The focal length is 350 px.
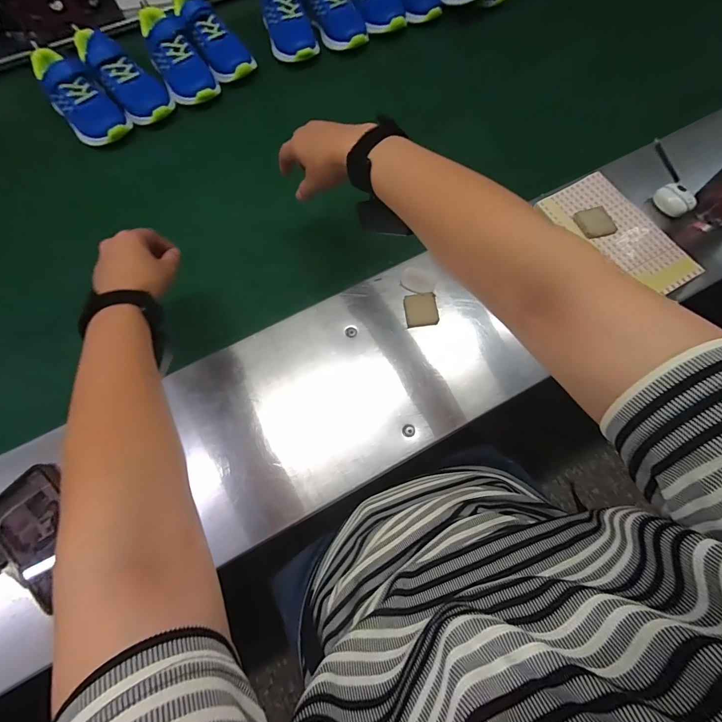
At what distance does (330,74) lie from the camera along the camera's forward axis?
733 mm

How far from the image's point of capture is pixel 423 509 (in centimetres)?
37.6

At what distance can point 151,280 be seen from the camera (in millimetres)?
371

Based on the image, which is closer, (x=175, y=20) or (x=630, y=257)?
(x=630, y=257)

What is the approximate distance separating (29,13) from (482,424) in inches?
44.64

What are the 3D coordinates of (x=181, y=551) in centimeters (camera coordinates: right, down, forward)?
(-10.6, 11.4, 21.1)

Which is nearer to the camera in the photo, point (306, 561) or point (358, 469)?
point (358, 469)

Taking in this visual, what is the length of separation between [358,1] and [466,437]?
891mm

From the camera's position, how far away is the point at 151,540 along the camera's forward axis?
0.198 meters

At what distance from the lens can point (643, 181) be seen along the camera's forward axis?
61.2cm

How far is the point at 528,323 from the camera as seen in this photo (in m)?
0.241

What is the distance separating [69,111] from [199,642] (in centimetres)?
83.6

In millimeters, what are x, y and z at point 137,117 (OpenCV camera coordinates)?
(-404, -441, 642)

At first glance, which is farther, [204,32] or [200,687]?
[204,32]

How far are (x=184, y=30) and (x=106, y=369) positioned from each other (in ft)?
2.405

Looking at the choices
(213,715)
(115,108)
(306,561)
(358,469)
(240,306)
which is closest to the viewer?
(213,715)

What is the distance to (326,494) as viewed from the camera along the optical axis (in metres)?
0.408

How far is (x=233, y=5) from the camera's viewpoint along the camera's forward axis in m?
0.759

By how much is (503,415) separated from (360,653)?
38.0cm

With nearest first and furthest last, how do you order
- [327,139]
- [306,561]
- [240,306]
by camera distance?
[327,139] → [306,561] → [240,306]

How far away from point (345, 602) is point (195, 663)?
0.206 m

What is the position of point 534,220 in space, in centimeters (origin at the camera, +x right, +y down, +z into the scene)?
(11.0, -8.9, 22.0)

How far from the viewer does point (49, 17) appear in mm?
698
